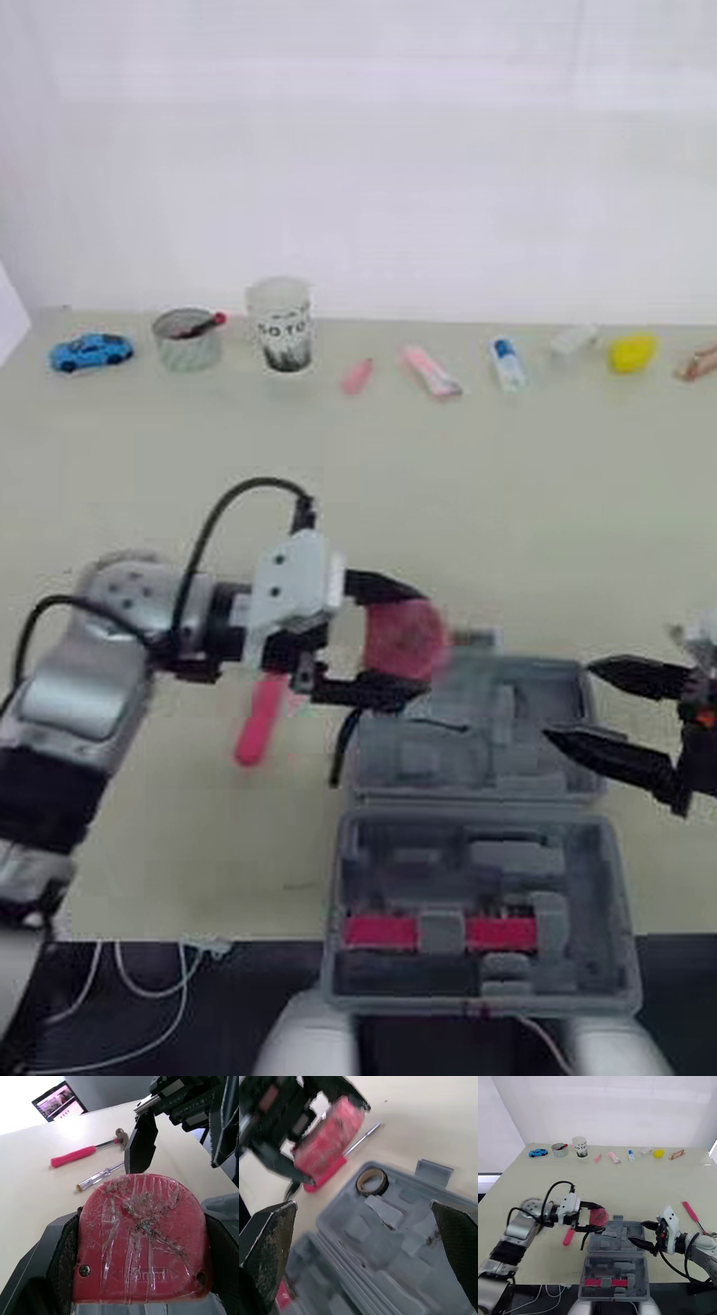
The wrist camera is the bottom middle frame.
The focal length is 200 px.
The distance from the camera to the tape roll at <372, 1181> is 26 centimeters.
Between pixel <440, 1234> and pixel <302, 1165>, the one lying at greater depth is pixel <302, 1165>.
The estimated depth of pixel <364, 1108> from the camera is 14 centimeters.
